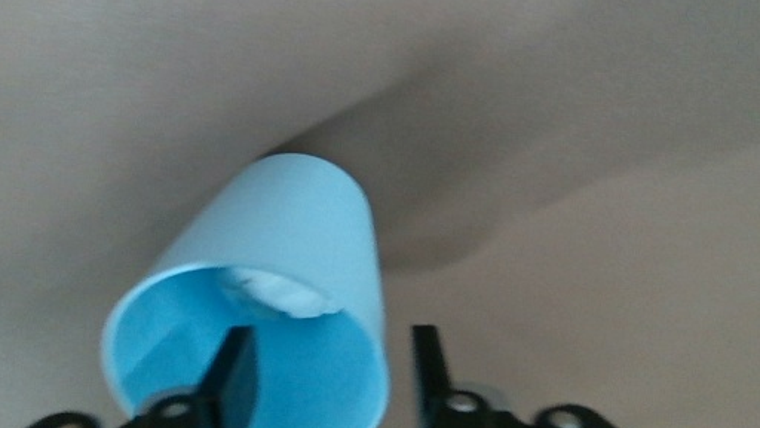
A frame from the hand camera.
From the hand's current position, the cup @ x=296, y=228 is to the left.
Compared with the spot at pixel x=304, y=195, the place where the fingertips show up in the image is lower.
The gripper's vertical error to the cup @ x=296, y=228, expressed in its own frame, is 3.6 centimetres up.
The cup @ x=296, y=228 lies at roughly 16.2 centimetres from the camera.
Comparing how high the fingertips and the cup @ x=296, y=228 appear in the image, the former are lower.
